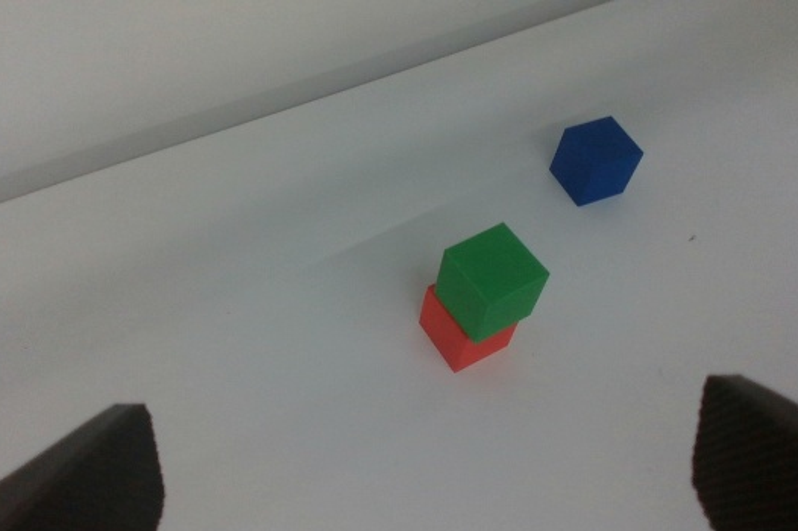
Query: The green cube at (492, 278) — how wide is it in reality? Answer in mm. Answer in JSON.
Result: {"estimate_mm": 66}
